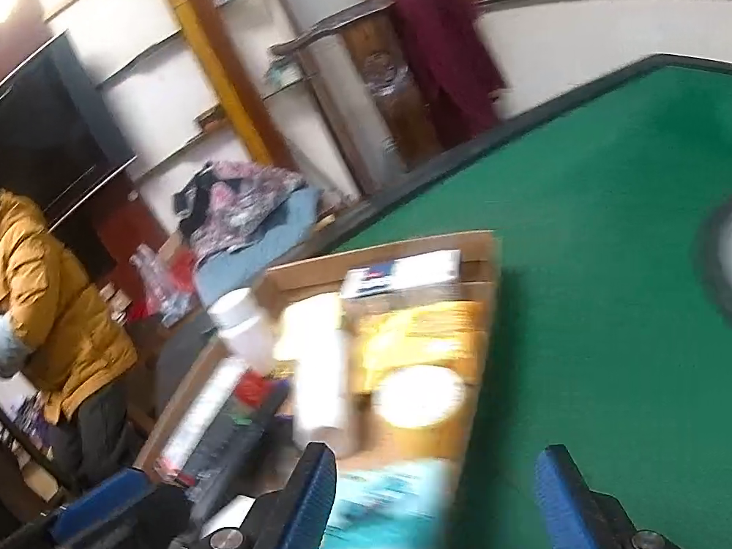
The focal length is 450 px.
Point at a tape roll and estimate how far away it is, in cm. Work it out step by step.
Location: (423, 395)
Edges: (375, 412), (463, 412)
Size in pixels = 463 − 375 = 88 px
Actual size ≈ 4.3 cm
Depth = focal length × actual size ÷ size in pixels = 450 × 4.3 ÷ 88 = 22.0 cm
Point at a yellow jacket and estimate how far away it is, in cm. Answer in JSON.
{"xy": [46, 307], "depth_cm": 81.4}
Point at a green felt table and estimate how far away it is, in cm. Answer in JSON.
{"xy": [624, 285], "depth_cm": 27.8}
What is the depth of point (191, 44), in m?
1.364
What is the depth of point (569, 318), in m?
0.276
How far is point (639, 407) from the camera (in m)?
0.215
